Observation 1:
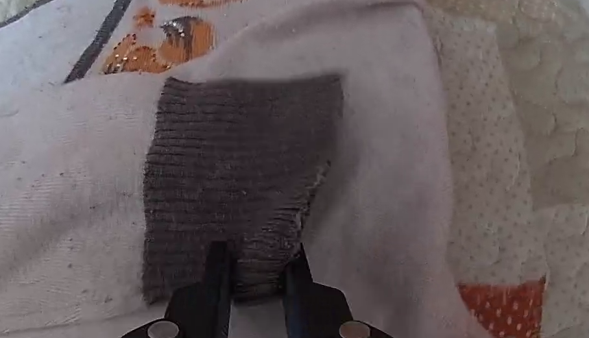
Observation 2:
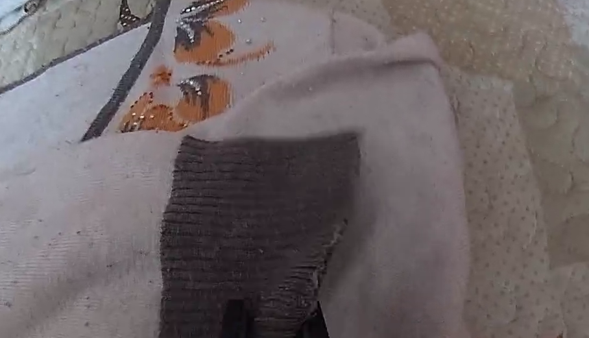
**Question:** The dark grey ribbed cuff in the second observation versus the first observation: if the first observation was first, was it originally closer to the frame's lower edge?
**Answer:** No.

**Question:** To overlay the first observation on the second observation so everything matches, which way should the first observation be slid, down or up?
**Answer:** Down.

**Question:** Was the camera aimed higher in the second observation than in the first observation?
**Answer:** Yes.

